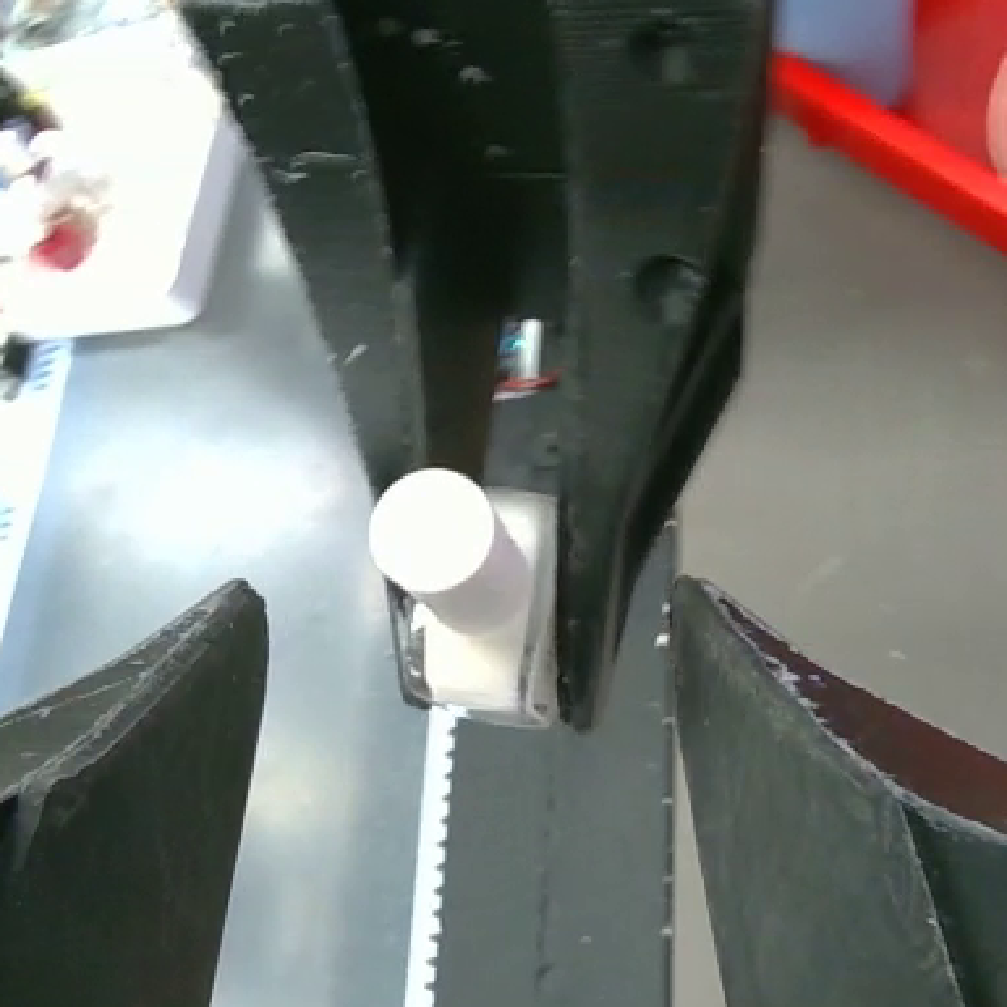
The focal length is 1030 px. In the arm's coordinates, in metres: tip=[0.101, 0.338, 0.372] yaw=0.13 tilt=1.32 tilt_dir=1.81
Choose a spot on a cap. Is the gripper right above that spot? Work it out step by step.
Cap: at (435, 540)
Where the gripper would land: (468, 602)
Offset right in the picture ≈ 0.001 m
Offset up in the picture ≈ 0.005 m
Picture right, in the arm's axes = (cos(yaw), sin(yaw)) = (cos(0.13), sin(0.13)) = (0.992, 0.130)
Picture up, in the arm's axes = (-sin(yaw), cos(yaw)) = (-0.130, 0.992)
Move = offset right * picture right + offset up * picture up = 0.001 * (0.992, 0.130) + 0.005 * (-0.130, 0.992) = (0.000, 0.005) m
Goal = tip + move = (0.101, 0.338) + (0.000, 0.005) = (0.101, 0.343) m
Distance to move = sqrt(0.000^2 + 0.005^2) = 0.005 m
Lined up (within 0.02 m)? 0.005 < 0.02, so yes
